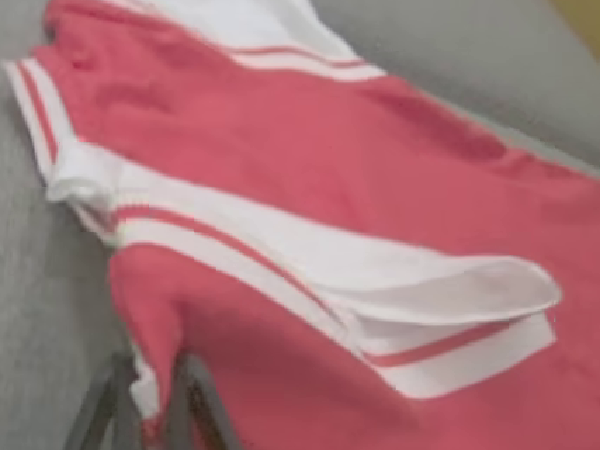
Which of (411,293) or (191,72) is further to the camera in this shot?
(191,72)

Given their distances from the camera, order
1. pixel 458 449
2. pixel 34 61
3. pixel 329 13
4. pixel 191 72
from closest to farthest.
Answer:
pixel 458 449, pixel 34 61, pixel 191 72, pixel 329 13

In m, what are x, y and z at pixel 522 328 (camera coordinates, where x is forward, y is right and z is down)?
(0.202, 0.059, 0.029)

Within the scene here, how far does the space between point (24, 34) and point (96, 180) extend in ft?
0.32

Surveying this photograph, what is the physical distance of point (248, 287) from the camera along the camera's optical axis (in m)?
0.14

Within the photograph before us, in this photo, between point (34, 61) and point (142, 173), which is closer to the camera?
point (142, 173)

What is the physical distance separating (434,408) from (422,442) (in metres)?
0.03

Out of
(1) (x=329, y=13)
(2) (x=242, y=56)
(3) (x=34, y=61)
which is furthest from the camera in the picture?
(1) (x=329, y=13)

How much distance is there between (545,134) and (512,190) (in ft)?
1.16

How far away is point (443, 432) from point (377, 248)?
2.07 inches

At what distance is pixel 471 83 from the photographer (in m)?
0.63

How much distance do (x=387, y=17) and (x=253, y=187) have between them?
41.5 centimetres

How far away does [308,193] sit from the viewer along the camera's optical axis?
24.0cm

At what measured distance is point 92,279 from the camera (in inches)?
6.57

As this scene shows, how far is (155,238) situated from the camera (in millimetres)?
144

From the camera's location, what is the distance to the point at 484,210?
0.31 metres

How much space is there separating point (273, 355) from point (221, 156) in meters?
0.10

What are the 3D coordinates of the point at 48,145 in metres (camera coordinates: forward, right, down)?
(0.186, -0.069, -0.023)

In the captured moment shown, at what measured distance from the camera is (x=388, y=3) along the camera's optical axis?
61.0 centimetres

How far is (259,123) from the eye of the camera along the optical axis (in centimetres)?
26.0

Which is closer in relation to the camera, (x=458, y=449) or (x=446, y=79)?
(x=458, y=449)

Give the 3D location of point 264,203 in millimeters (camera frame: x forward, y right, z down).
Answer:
(218, -11, -7)

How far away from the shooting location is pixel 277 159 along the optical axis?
24.8 cm
